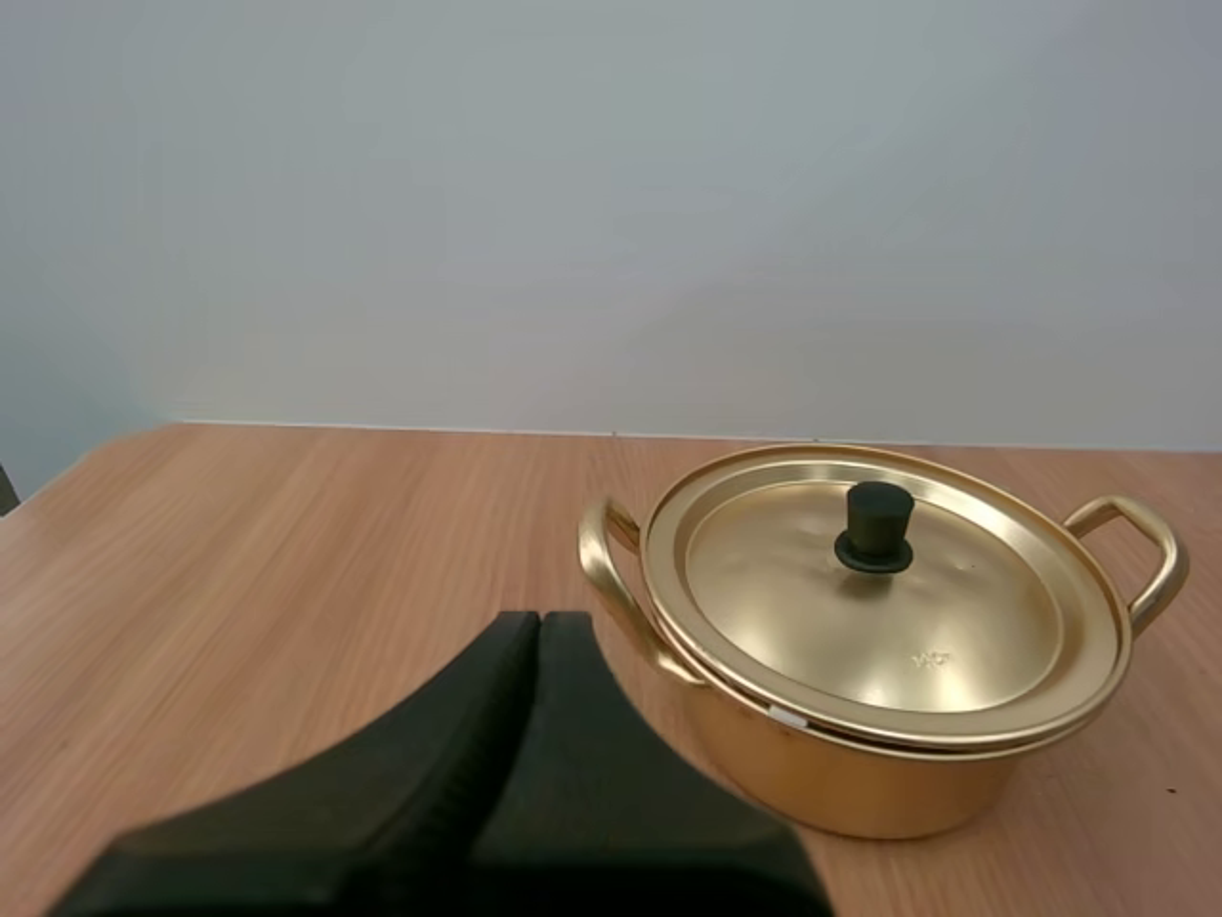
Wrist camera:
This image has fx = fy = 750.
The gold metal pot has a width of 16.1 cm.
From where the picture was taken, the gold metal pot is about 24.0 cm away.
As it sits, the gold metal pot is 9.8 cm tall.
